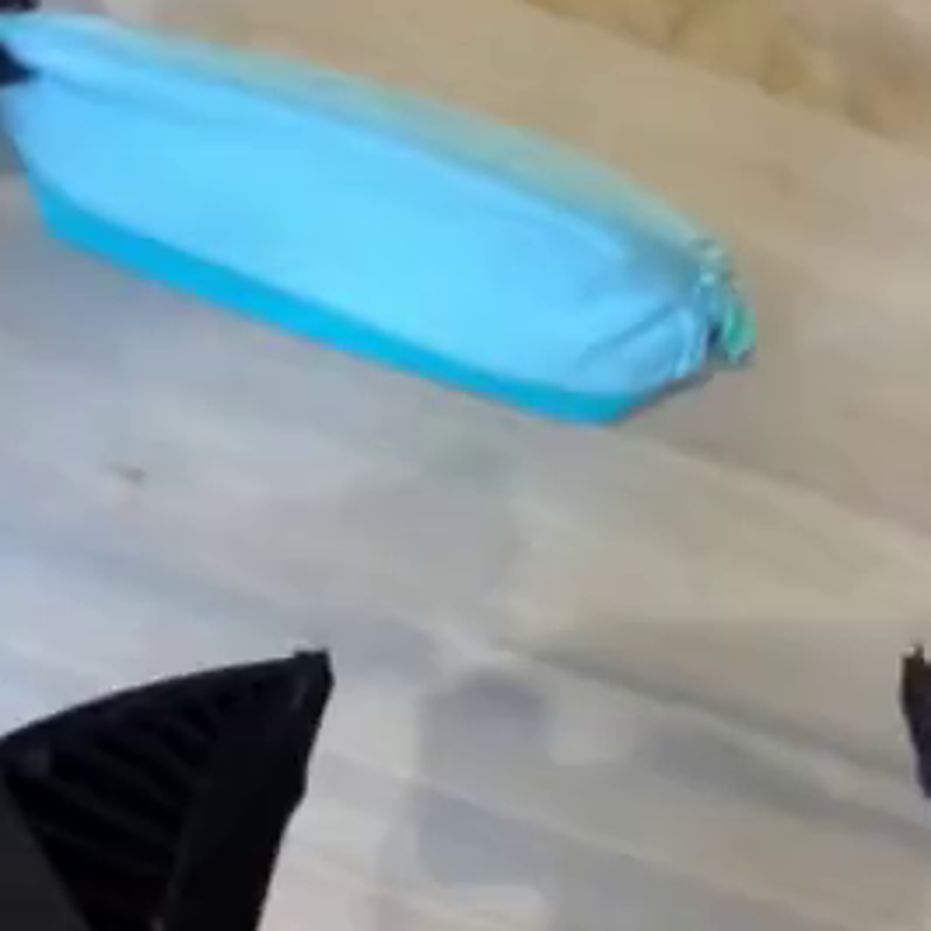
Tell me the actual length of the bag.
0.253 m
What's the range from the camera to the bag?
0.384 m
